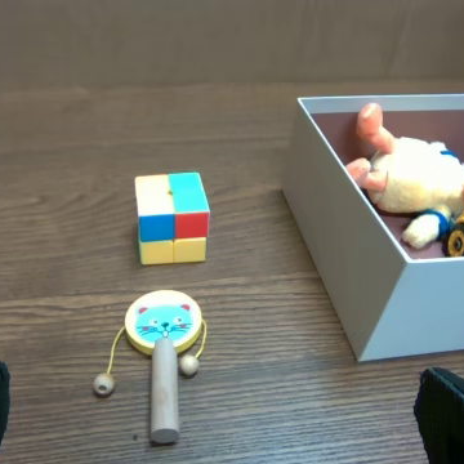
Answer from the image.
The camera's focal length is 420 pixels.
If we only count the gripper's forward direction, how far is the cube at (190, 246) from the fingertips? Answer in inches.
8.1 inches
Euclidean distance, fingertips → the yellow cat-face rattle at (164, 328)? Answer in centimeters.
17.6 centimeters
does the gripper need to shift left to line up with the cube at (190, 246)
Yes
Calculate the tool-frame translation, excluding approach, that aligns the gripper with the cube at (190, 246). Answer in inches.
0.7 inches to the left; 2.9 inches down
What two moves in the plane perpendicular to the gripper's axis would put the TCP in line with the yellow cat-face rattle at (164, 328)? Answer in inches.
1.2 inches to the left; 3.9 inches down
